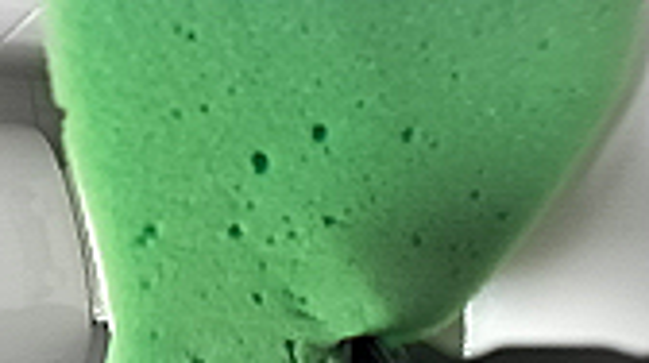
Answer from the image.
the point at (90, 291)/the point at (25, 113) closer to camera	point at (90, 291)
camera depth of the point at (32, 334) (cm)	39.8
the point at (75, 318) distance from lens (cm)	43.2
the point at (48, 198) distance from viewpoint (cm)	40.5
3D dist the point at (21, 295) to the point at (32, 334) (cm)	5.2
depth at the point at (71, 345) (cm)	43.8
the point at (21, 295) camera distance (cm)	38.6
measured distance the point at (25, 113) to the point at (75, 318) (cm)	32.9
